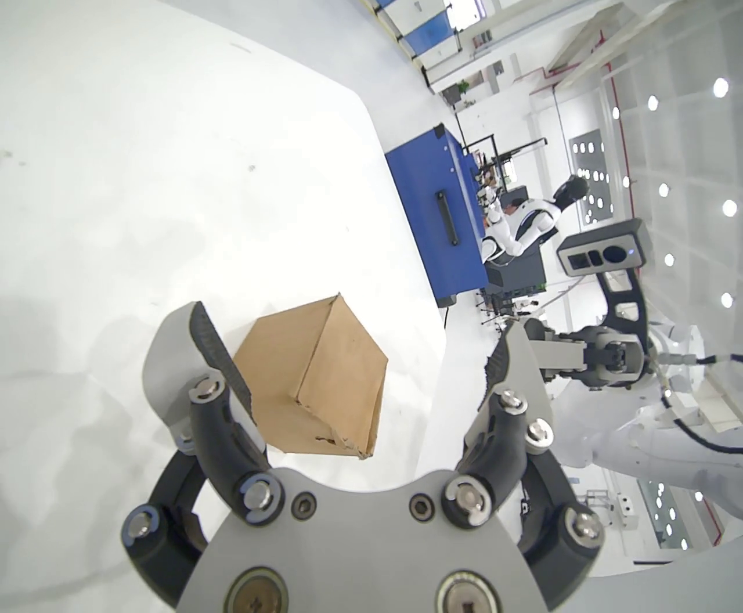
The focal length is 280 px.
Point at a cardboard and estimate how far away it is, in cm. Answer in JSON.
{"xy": [313, 371], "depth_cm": 15.8}
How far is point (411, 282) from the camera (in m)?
0.578
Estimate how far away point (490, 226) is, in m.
2.185
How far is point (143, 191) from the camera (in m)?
0.169
